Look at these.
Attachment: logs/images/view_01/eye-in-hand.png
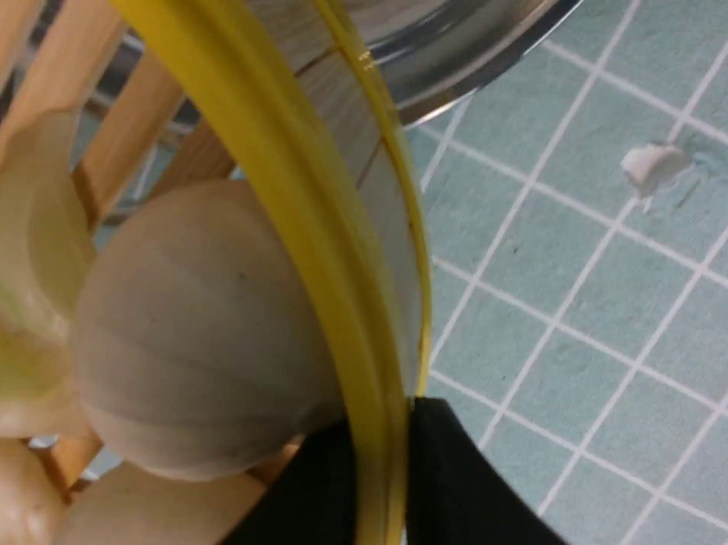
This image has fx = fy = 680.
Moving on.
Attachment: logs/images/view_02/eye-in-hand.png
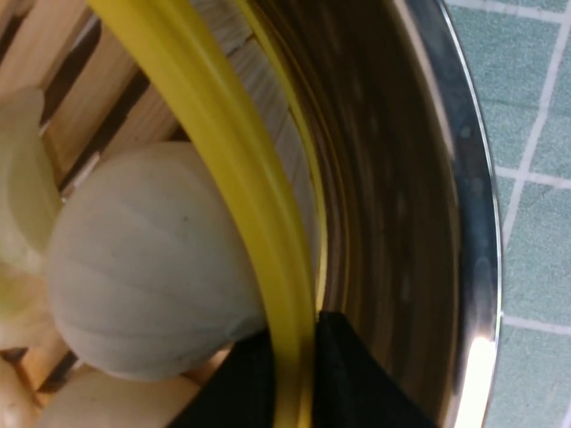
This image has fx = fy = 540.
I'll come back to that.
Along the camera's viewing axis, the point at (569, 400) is 17.9 centimetres out.
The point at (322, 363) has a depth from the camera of 9.7 centimetres.
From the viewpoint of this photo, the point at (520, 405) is 18.2 centimetres away.
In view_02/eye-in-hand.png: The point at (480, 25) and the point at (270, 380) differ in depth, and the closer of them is the point at (270, 380).
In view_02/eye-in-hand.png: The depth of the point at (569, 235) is 16.7 centimetres.
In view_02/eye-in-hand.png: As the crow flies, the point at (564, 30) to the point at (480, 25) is 2.3 centimetres.
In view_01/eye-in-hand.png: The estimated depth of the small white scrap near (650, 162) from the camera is 27.0 centimetres.
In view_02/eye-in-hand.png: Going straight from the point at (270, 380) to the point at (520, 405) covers 12.9 centimetres.
